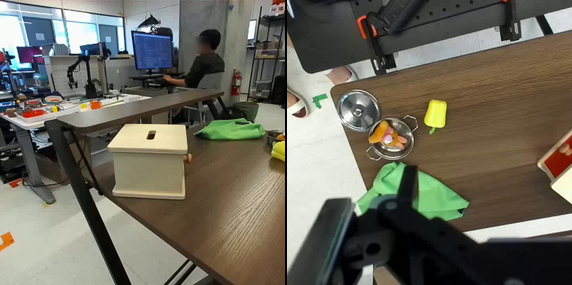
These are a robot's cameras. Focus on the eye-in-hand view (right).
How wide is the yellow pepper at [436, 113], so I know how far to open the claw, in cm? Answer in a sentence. The estimated width of the yellow pepper at [436, 113] is 4.5 cm.
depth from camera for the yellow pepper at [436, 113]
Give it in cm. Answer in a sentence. From the lens, the yellow pepper at [436, 113] is about 59.7 cm away.
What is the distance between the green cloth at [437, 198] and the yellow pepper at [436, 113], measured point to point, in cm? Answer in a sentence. The straight-line distance between the green cloth at [437, 198] and the yellow pepper at [436, 113] is 22.4 cm.
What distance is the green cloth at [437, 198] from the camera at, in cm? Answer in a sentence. In this image, the depth of the green cloth at [437, 198] is roughly 70.7 cm.
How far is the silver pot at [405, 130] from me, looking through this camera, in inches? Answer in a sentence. The silver pot at [405, 130] has a depth from the camera of 26.0 in.
